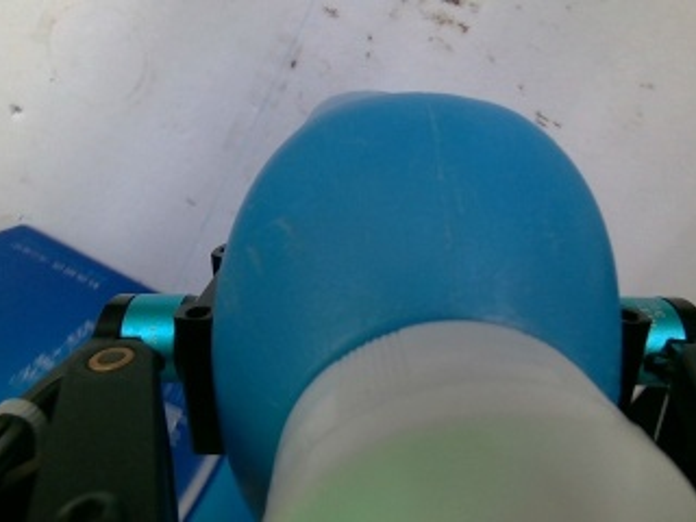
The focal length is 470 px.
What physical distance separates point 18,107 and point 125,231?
0.08 metres

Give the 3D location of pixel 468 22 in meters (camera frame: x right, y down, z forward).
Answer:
(0.063, -0.125, 0.246)

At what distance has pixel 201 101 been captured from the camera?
0.25 metres

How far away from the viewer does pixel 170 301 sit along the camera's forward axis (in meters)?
0.11

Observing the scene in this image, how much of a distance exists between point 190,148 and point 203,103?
2.6cm

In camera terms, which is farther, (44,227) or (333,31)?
(44,227)

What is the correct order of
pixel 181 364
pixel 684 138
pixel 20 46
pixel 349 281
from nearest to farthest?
pixel 349 281 < pixel 181 364 < pixel 20 46 < pixel 684 138

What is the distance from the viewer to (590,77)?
0.838 ft

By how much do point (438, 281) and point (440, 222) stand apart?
1.0cm

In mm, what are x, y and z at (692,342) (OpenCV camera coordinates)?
(71, 17, 96)

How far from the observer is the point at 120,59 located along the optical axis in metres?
0.25

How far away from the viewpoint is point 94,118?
25.4cm

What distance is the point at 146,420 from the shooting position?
0.07m

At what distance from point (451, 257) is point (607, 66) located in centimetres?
24.0

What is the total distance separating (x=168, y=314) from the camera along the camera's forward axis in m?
0.10

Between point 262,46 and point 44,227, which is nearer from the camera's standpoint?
point 262,46

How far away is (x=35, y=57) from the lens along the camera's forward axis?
244mm
